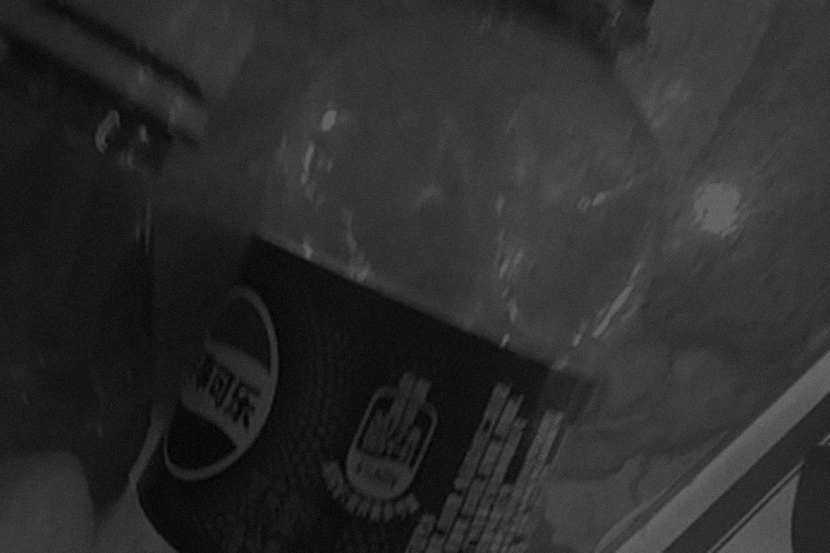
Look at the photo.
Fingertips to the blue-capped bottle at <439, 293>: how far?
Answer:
0.033m
